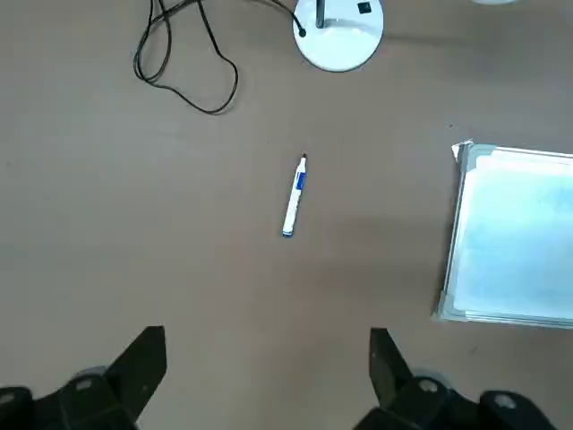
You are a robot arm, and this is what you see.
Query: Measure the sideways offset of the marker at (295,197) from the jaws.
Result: Probably 1.2 cm to the right.
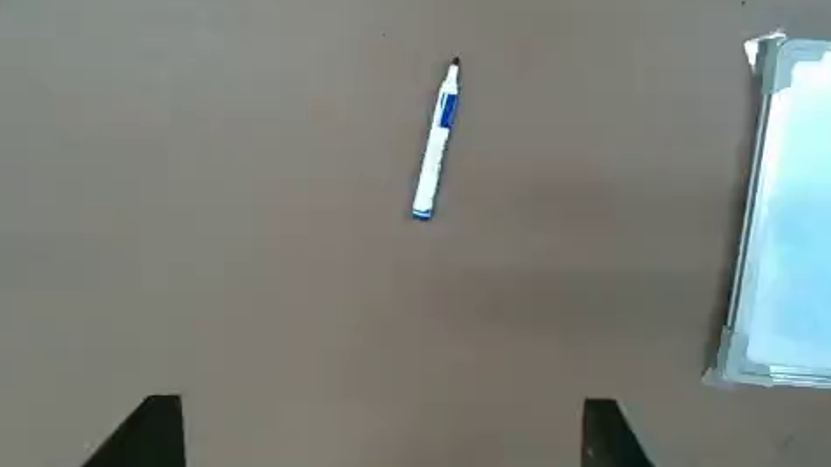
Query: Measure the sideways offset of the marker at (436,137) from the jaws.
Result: Probably 1.2 cm to the right.
